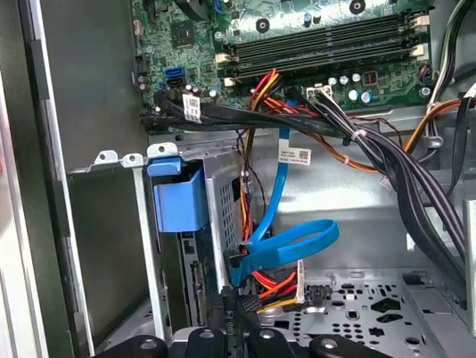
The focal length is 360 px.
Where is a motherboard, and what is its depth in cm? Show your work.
Location: (219, 20)
Edge pixels: (134, 33), (429, 33)
Size in the image = 429 - 134 = 295 px
Actual size ≈ 24.2 cm
Depth = focal length × actual size / size in the image = 360 × 24.2 / 295 = 29.5 cm
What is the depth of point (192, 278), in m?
0.196
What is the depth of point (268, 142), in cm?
32.4
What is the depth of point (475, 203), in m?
0.146
